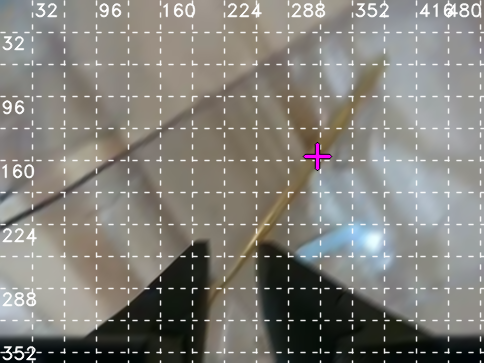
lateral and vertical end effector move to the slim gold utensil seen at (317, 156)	Right 0.052 m, up 0.004 m
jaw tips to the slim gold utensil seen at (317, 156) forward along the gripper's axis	0.106 m
